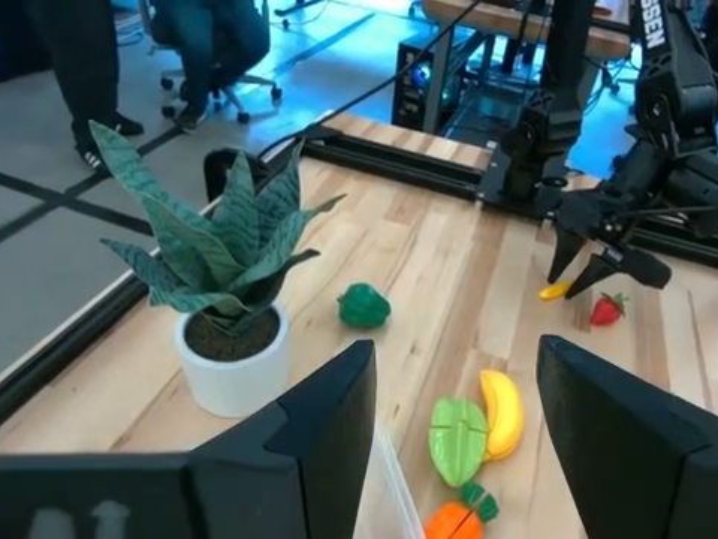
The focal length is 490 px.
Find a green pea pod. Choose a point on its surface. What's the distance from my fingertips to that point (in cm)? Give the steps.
Where the fingertips would meet: at (455, 359), depth: about 11.0 cm
Green pea pod: at (459, 425), depth: about 42.1 cm
Ahead = object depth - fingertip depth = 42.1 - 11.0 = 31.1 cm
Right of the fingertips: about 3.3 cm
Down from the fingertips: about 11.2 cm
Distance = sqrt(ahead^2 + right^2 + down^2) = sqrt(31.1^2 + 3.3^2 + 11.2^2) = 33.2 cm
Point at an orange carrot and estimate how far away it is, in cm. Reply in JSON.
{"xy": [450, 518], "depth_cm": 36.2}
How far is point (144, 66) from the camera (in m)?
3.131
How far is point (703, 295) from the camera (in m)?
0.660
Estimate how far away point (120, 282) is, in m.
0.526
